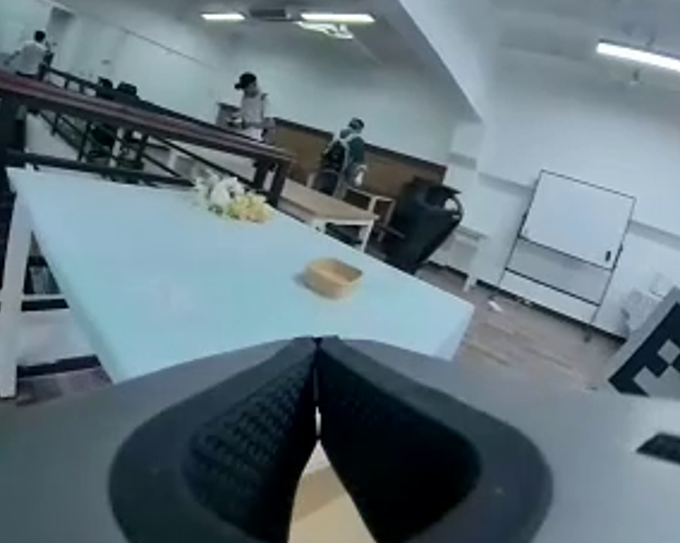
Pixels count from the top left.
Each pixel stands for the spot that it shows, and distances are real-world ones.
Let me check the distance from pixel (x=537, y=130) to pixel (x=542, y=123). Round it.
0.1 metres
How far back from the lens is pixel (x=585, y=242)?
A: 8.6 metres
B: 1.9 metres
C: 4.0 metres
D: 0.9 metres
C
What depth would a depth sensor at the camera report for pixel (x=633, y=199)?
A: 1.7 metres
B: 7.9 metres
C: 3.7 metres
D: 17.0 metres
C
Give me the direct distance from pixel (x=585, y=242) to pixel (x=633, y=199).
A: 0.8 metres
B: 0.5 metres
A
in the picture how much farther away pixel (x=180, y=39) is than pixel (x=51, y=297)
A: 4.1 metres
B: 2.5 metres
A
